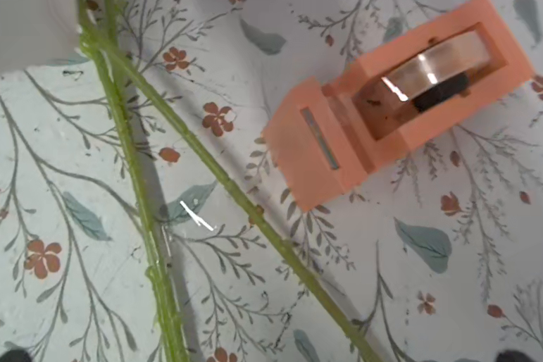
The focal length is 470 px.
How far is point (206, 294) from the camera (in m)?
0.214
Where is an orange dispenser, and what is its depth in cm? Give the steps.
Location: (419, 95)
Endpoints: (367, 53), (421, 145)
Size in the image = √((421 − 367)² + (145 − 53)²) = 107 px
Physical size ≈ 4.3 cm
Distance = focal length × physical size / size in the image = 470 × 4.3 / 107 = 18.9 cm
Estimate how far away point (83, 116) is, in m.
0.225
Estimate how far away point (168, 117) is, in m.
0.232
